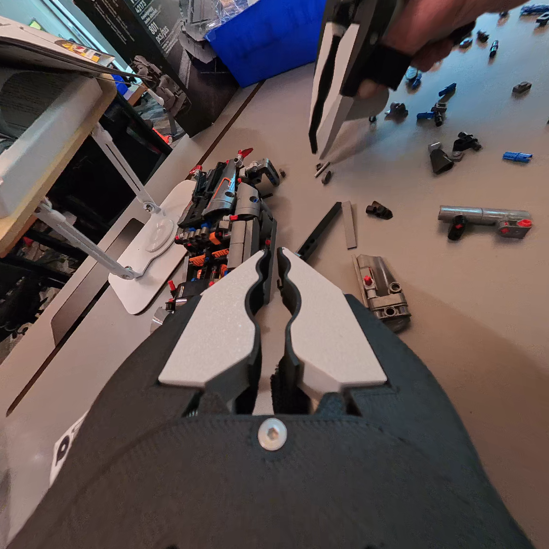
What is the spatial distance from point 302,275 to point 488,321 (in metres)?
0.124

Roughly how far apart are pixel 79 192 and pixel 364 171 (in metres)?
1.012

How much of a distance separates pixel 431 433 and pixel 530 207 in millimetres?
188

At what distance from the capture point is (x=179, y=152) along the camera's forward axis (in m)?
0.520

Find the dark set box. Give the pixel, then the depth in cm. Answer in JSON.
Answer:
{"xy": [166, 59], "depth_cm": 40.4}

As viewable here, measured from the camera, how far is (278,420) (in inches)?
2.03

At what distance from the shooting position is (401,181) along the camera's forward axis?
21.1 centimetres

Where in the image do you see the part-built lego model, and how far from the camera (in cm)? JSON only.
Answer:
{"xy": [228, 220], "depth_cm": 22.7}

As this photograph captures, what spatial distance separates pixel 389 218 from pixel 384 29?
0.130 m

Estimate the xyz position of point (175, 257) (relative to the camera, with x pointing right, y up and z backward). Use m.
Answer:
(-0.142, 0.024, -0.331)

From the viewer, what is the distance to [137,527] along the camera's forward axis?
0.038m

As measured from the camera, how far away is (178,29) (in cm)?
40.6

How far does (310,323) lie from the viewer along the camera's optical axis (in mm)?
81

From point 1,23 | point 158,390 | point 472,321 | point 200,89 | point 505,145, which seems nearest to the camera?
point 158,390

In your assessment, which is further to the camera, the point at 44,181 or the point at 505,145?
the point at 44,181

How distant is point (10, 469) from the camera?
300mm

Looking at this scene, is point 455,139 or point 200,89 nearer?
point 455,139

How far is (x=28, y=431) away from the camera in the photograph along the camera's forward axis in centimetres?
31.9

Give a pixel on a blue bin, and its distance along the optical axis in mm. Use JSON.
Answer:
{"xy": [267, 41], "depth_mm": 398}

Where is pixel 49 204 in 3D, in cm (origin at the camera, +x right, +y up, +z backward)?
(-22.0, 6.8, -22.5)
